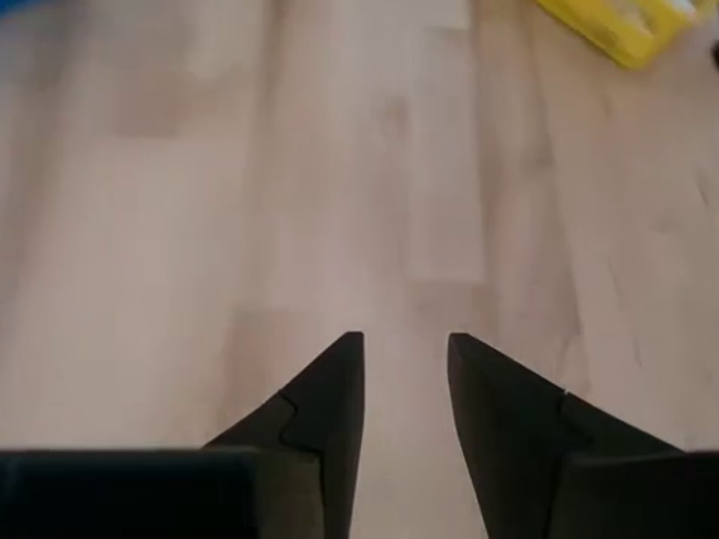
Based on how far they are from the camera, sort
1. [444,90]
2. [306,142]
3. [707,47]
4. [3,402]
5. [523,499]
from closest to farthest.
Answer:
[523,499] < [3,402] < [306,142] < [444,90] < [707,47]

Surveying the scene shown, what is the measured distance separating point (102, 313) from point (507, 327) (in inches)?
8.11

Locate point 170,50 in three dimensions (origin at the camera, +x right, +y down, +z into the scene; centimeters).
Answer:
(-12.0, -13.9, 30.8)

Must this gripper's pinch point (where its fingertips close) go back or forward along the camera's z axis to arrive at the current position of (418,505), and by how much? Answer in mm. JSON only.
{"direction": "forward", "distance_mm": 109}

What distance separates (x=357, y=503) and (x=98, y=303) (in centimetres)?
16.0

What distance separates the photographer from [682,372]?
0.251m

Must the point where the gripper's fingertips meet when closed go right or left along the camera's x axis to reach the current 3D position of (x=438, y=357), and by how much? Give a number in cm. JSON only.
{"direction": "right", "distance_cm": 2.9}

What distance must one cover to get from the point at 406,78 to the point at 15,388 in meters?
0.276

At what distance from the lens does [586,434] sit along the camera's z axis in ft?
0.199

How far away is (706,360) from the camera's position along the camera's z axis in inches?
10.01

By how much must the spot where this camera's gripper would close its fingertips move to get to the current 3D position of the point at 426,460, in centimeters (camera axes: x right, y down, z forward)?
(2.0, 7.0, 11.7)

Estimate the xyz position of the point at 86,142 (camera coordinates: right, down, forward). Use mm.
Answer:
(-157, -72, 278)

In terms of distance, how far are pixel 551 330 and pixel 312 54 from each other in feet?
0.738

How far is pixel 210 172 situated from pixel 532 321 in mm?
196

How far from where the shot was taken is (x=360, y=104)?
30.3 centimetres

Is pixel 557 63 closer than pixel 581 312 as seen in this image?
No

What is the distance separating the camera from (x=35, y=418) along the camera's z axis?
0.724 feet

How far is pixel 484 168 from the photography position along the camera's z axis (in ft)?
0.954

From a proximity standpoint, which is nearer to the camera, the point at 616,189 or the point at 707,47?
the point at 616,189

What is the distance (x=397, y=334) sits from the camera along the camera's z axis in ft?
0.814

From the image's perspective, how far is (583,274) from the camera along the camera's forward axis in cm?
26.9

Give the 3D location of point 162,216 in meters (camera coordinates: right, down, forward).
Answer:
(-0.107, -0.029, 0.264)

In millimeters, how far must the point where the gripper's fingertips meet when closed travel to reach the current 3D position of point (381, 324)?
141

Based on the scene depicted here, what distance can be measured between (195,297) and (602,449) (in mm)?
222

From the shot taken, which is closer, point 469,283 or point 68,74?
point 469,283

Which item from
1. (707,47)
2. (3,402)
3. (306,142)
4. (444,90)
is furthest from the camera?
(707,47)

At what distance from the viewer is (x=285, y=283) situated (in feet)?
0.835
